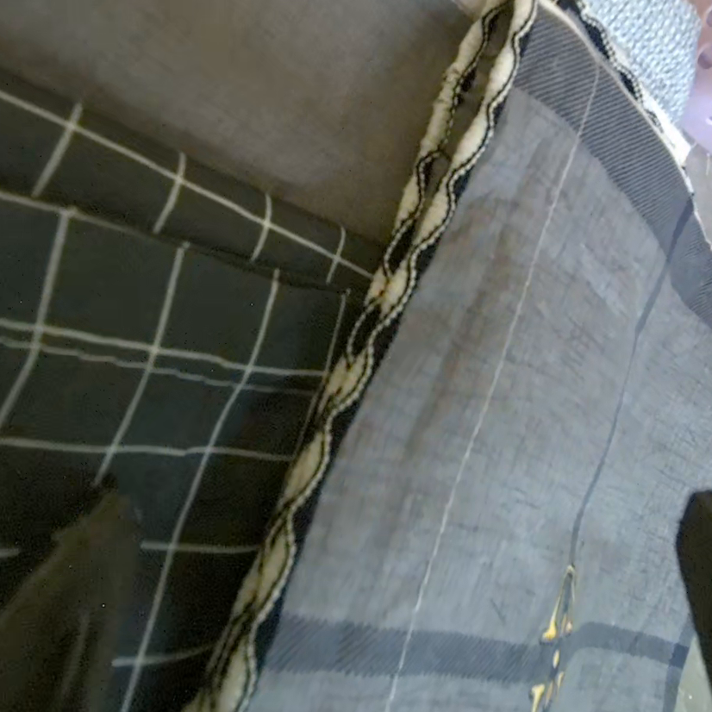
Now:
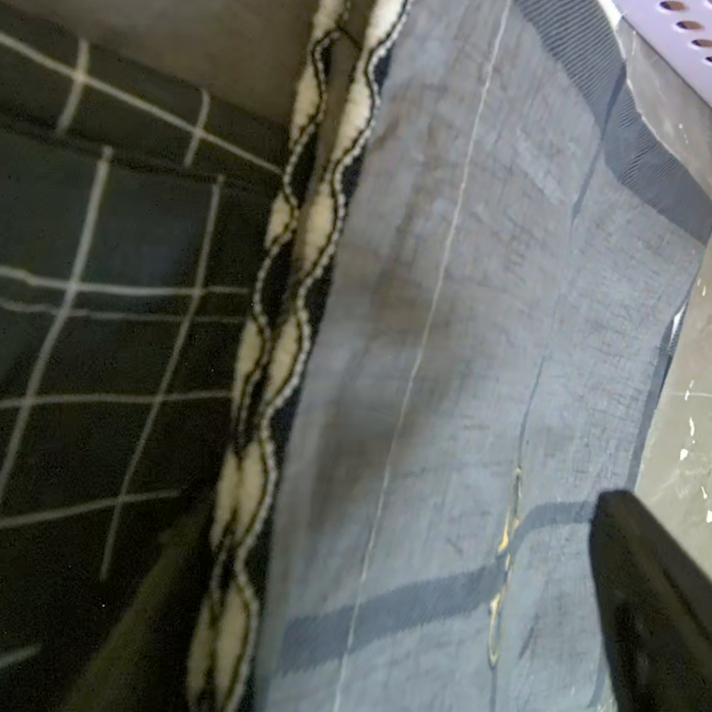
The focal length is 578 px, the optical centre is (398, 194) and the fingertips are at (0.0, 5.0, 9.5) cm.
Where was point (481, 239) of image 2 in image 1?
[542, 331]
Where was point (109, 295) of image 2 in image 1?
[270, 375]
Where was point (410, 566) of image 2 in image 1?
[457, 614]
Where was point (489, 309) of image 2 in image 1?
[545, 396]
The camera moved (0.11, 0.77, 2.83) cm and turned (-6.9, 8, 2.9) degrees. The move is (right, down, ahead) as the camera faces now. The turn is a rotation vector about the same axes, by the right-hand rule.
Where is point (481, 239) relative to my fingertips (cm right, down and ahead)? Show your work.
Match in image 1: (542, 331)
Lens distortion: small, but non-square pixels can throw off triangulation
Depth ≈ 12.5 cm
Right of the camera = (x - centre x) * depth / focal length = (481 - 398) * 12.5 / 578 = 1.8 cm
Down from the camera = (y - centre y) * depth / focal length = (239 - 194) * 12.5 / 578 = 1.0 cm
From the fingertips = (right, down, depth) - fingertips = (1.8, 1.0, 12.5) - (0.0, 5.0, 9.5) = (1.8, -4.0, 3.0) cm
Would closing now pinch that exact spot? no
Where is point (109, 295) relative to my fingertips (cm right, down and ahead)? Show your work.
Match in image 1: (270, 375)
Lens distortion: small
Without the rotation = (270, 375) rotated by (6.9, -8, -2.9) degrees = (195, 315)
Shift in x = 195 - 109 = 86 px
Pixels from centre = 195 - 398 = -203 px
Depth = (focal length * move right - pixels from centre * move ahead) / shift = (578 * 0.11 - (-203) * 2.83) / 86 = (63.58 - (-574.49)) / 86 = 638.07 / 86 = 7.4 cm
Right of the camera = (x - centre x) * depth / focal length = (109 - 398) * 7.4 / 578 = -3.7 cm
Down from the camera = (y - centre y) * depth / focal length = (295 - 194) * 7.4 / 578 = 1.3 cm
From the fingertips = (right, down, depth) - fingertips = (-3.7, 1.3, 7.4) - (0.0, 5.0, 9.5) = (-3.7, -3.7, -2.1) cm
Would closing now pinch that exact spot? no
